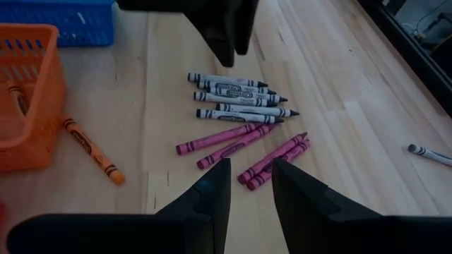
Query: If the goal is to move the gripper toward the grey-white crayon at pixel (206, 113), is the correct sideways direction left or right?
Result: Left
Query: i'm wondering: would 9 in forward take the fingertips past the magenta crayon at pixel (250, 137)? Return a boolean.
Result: True
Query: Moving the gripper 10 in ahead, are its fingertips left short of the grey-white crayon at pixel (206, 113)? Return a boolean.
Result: False
